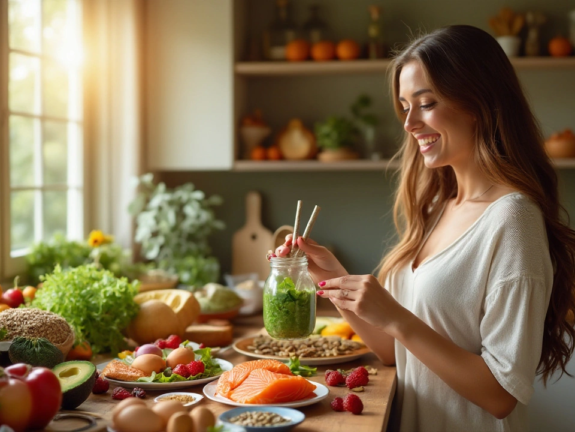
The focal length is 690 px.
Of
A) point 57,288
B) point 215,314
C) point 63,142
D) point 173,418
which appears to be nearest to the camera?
point 173,418

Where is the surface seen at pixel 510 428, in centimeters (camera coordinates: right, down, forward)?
(56, 54, 175)

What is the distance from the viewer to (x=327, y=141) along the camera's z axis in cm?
333

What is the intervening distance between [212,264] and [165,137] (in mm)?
681

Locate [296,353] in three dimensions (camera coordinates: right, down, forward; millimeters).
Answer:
(26, 410, 2062)

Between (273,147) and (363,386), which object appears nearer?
(363,386)

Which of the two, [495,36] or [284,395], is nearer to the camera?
[284,395]

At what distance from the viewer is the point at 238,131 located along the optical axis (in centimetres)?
345

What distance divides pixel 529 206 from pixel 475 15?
1980 mm

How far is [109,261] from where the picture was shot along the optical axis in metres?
2.87

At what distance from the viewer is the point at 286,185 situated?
12.1 ft

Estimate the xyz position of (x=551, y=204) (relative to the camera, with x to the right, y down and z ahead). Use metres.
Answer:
(0.67, -0.03, 1.76)

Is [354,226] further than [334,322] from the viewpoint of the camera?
Yes

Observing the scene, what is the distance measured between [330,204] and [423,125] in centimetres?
185

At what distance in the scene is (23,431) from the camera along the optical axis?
1334 millimetres

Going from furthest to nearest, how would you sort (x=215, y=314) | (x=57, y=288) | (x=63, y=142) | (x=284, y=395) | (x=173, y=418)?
(x=63, y=142)
(x=215, y=314)
(x=57, y=288)
(x=284, y=395)
(x=173, y=418)

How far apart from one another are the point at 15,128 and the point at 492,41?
1.86 meters

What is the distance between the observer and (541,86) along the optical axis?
11.0ft

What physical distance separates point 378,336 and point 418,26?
1948 millimetres

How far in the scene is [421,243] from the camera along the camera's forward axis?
2022 millimetres

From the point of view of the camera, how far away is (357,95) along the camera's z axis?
3.55 meters

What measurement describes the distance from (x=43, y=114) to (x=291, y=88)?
1.29 metres

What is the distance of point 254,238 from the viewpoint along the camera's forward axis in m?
3.67
